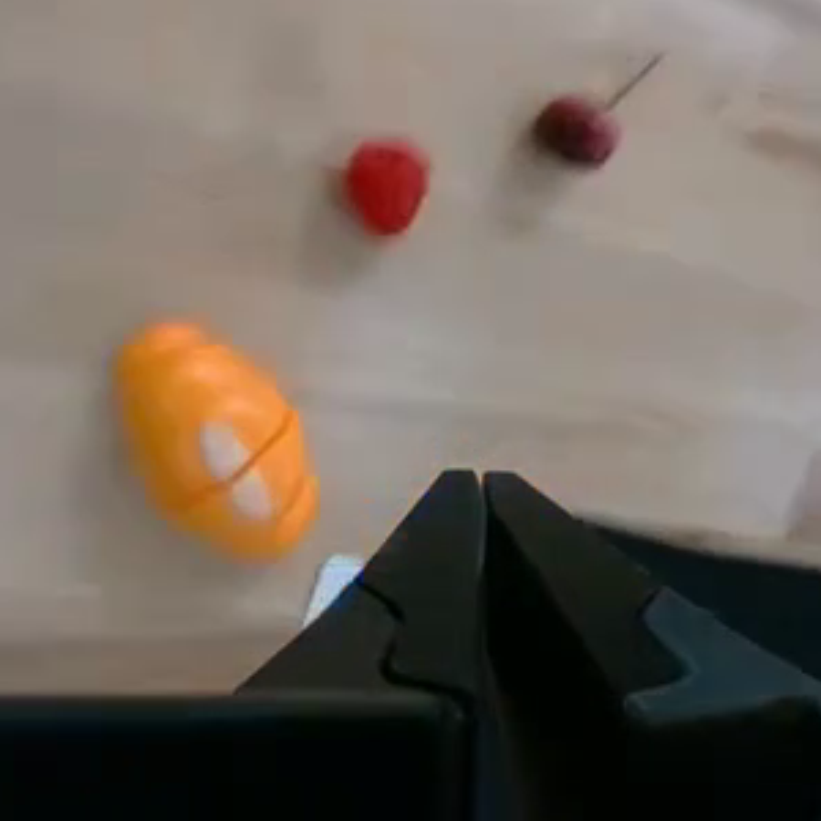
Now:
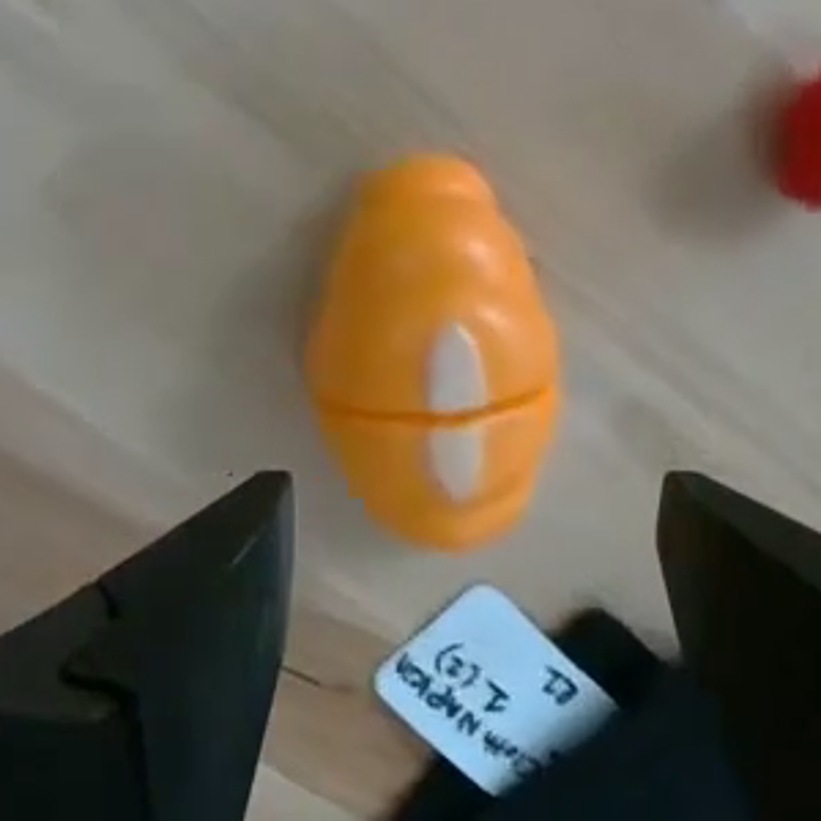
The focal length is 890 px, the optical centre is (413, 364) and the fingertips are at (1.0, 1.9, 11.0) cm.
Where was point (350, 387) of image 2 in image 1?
[174, 489]
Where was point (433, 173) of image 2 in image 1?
[153, 340]
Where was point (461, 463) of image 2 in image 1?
[257, 496]
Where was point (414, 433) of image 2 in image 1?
[224, 495]
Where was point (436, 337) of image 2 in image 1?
[202, 436]
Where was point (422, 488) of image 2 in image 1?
[244, 522]
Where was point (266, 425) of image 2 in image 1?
[139, 534]
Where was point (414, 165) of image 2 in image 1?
[139, 342]
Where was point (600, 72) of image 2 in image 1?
[225, 223]
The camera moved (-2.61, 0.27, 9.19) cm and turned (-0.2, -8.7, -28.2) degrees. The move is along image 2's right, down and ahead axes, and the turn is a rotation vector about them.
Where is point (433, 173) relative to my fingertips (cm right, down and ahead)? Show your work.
Match in image 1: (153, 340)
Lens distortion: small
With the camera's turn undone = (153, 340) rotated by (0.2, 8.7, 28.2) degrees = (330, 253)
Parallax in x = 330 − 433 = -103 px
Pixels from centre = 330 − 413 = -83 px
Depth = (focal length × move right − pixels from centre × move ahead) / parallax = (890 × (-2.61) − (-83) × 9.19) / (-103) = (-2322.9 − (-762.77)) / (-103) = -1560.13 / (-103) = 15.1 cm
Right of the camera = (x − centre x) × depth / focal length = (433 − 413) × 15.1 / 890 = 0.3 cm
Down from the camera = (y − centre y) × depth / focal length = (173 − 364) × 15.1 / 890 = -3.2 cm
Offset = (right, down, depth) − fingertips = (0.3, -3.2, 15.1) − (1.0, 1.9, 11.0) = (-0.7, -5.1, 4.1) cm
Between the fingers? no
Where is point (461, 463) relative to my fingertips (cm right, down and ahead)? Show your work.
Match in image 1: (257, 496)
Lens distortion: small
With the camera's turn undone = (257, 496) rotated by (0.2, 8.7, 28.2) degrees = (346, 435)
Parallax in x = 346 − 461 = -115 px
Pixels from centre = 346 − 413 = -67 px
Depth = (focal length × move right − pixels from centre × move ahead) / parallax = (890 × (-2.61) − (-67) × 9.19) / (-115) = (-2322.9 − (-615.73)) / (-115) = -1707.17 / (-115) = 14.8 cm
Right of the camera = (x − centre x) × depth / focal length = (461 − 413) × 14.8 / 890 = 0.8 cm
Down from the camera = (y − centre y) × depth / focal length = (463 − 364) × 14.8 / 890 = 1.6 cm
Offset = (right, down, depth) − fingertips = (0.8, 1.6, 14.8) − (1.0, 1.9, 11.0) = (-0.2, -0.3, 3.8) cm
Between the fingers? no
